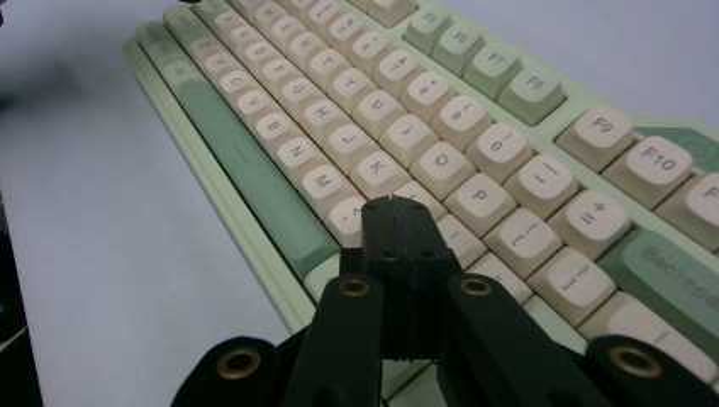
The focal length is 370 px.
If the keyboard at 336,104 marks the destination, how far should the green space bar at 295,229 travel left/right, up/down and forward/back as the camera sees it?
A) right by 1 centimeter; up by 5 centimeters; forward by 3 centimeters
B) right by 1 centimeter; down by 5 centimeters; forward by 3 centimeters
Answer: A
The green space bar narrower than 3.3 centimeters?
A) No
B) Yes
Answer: B
